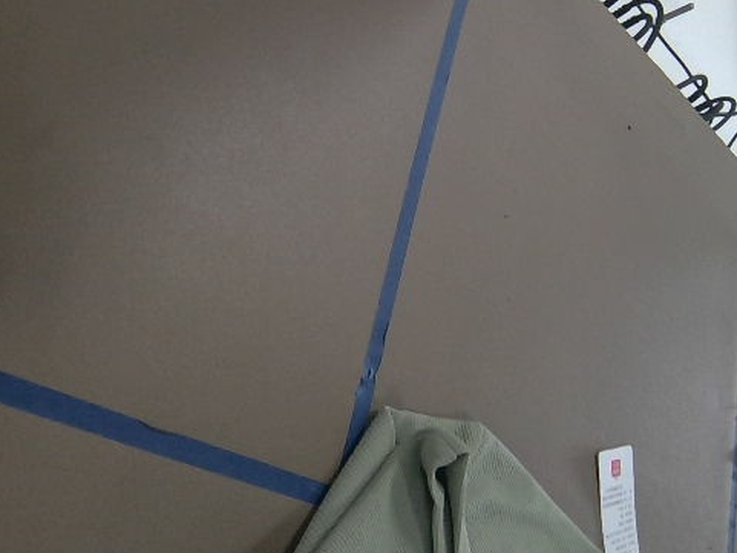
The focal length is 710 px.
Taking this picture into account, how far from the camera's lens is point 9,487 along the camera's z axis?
225 mm

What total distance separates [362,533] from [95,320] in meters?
0.153

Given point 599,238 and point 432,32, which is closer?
point 432,32

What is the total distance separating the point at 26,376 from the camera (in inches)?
9.23

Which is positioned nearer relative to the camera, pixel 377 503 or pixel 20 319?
pixel 20 319

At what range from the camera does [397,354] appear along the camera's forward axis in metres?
0.353

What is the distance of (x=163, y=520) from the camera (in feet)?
0.847

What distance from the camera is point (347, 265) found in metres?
0.340

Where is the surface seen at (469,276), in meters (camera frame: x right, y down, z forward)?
(0.056, 0.000, 0.398)

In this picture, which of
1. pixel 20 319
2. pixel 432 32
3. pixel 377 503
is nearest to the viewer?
pixel 20 319

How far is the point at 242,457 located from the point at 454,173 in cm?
20.0

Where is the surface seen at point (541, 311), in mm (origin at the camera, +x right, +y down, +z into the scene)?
(105, 22, 438)

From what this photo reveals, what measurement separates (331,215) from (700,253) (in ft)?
1.272

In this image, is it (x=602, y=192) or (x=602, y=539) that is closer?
(x=602, y=539)

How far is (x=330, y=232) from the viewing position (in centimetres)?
33.7

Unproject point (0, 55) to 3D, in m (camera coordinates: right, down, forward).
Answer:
(-0.130, -0.078, 0.249)

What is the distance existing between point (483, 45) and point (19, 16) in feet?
0.889

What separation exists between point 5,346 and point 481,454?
0.805 feet

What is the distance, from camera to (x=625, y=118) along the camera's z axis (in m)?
0.541

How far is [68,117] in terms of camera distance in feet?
0.857

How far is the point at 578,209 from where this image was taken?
48.0 centimetres

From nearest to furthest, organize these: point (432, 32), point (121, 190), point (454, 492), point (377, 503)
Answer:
point (121, 190)
point (377, 503)
point (454, 492)
point (432, 32)

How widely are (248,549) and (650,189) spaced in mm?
416
